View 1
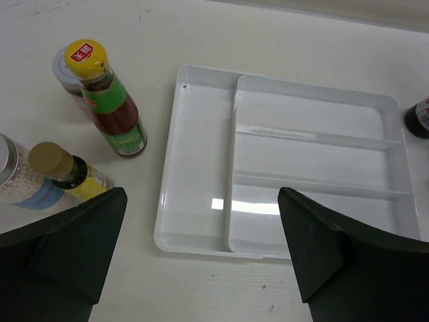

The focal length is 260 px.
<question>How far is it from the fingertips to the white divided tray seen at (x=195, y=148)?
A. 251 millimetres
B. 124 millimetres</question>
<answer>A. 251 millimetres</answer>
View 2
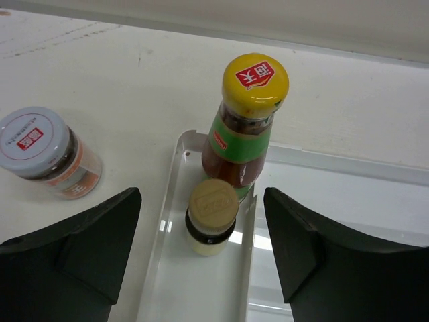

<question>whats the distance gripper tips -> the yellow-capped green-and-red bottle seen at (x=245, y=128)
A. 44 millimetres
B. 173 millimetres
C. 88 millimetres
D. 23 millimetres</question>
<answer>A. 44 millimetres</answer>
